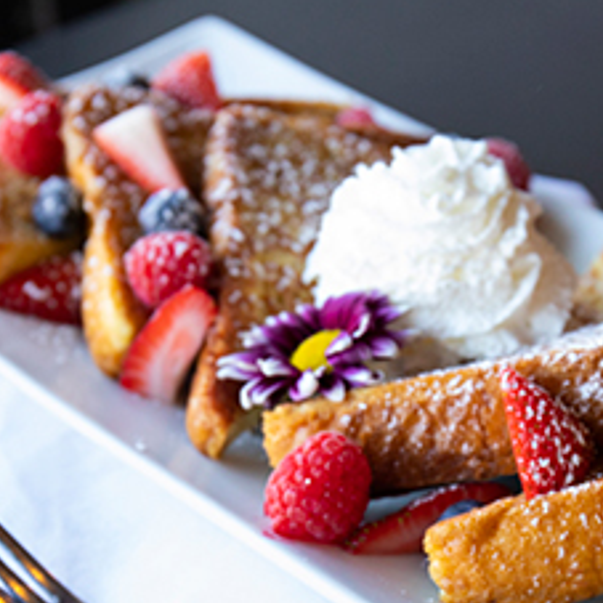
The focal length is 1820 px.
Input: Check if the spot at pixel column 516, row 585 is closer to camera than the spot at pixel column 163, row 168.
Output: yes
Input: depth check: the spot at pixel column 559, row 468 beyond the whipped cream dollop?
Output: no
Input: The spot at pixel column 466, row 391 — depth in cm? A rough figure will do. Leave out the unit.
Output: 41
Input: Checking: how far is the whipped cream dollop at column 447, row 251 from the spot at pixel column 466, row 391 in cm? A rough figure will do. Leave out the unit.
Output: 5
